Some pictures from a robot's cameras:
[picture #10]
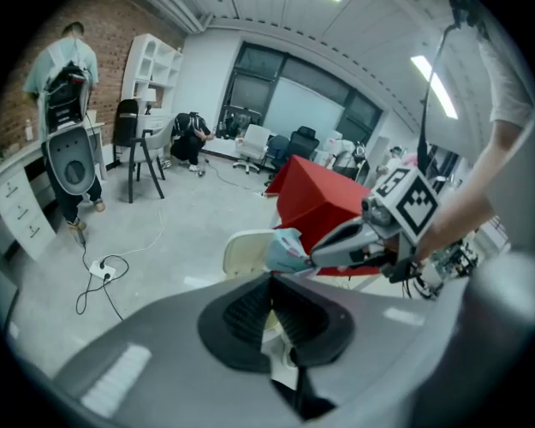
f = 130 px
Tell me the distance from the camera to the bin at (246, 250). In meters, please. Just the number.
0.43
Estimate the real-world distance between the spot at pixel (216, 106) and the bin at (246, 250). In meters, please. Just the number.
2.85
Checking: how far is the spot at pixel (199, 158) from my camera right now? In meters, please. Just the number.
2.24
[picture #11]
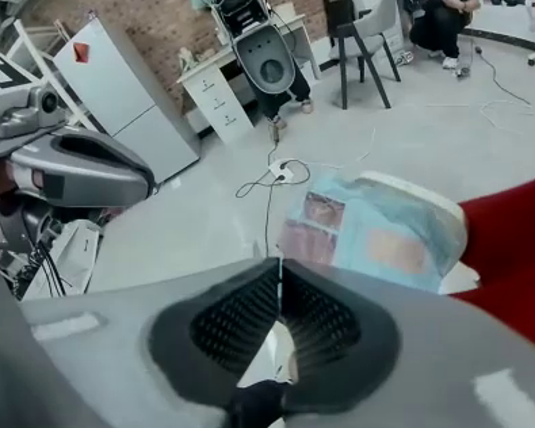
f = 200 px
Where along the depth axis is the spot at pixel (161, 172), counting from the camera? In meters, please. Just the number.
1.85
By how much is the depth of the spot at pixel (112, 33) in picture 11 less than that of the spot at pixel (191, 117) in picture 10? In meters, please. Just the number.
0.36
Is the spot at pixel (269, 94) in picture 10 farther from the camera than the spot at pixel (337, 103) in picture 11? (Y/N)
Y.
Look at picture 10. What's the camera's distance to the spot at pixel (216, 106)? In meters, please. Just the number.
1.97
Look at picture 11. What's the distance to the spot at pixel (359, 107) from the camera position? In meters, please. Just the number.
1.31
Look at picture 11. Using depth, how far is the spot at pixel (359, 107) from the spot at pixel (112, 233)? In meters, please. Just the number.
2.61
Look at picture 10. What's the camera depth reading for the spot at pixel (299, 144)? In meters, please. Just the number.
2.05
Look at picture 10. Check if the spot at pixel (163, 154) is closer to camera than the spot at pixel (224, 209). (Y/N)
N.
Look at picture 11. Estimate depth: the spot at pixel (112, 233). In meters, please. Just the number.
1.92
